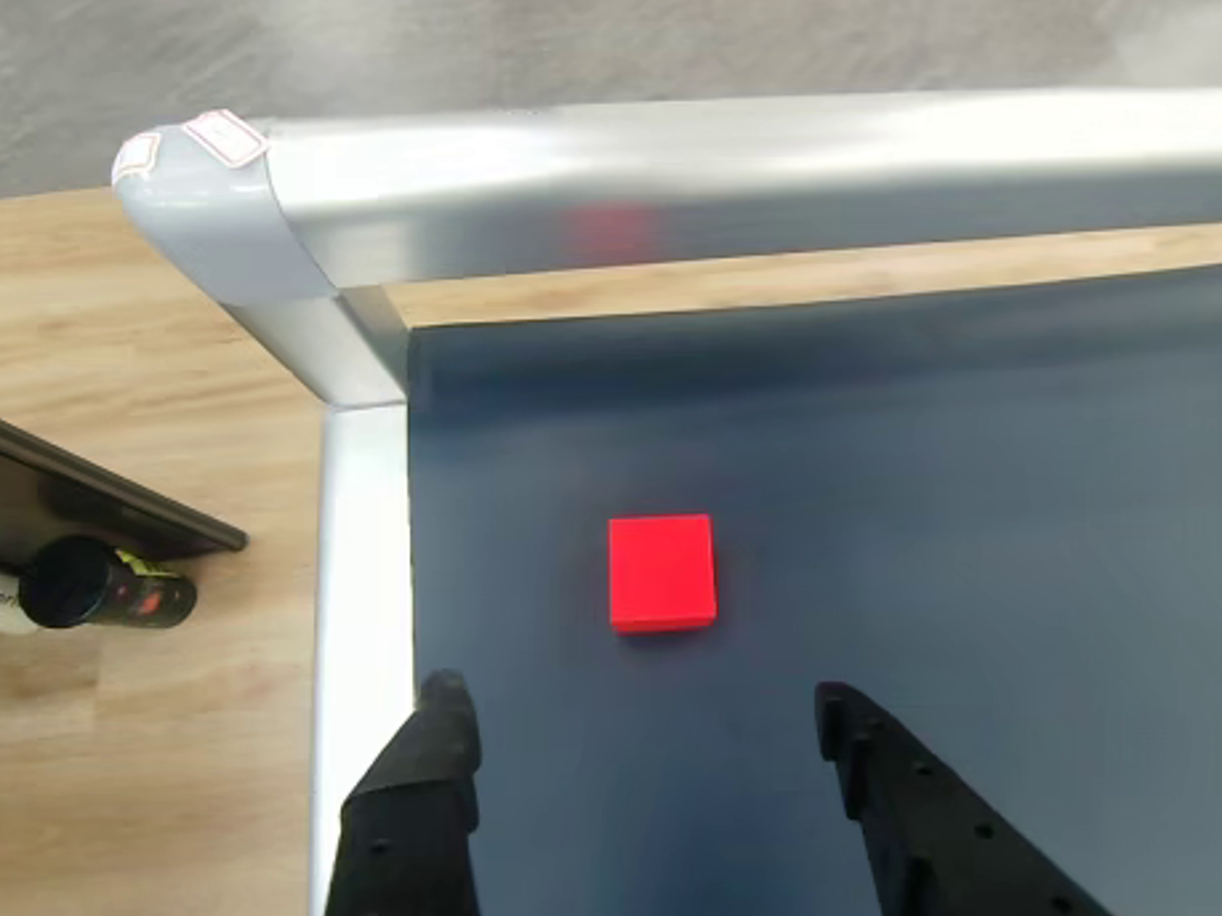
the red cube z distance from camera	0.19 m
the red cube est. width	0.03 m
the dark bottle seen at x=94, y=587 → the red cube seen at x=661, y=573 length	0.91 m
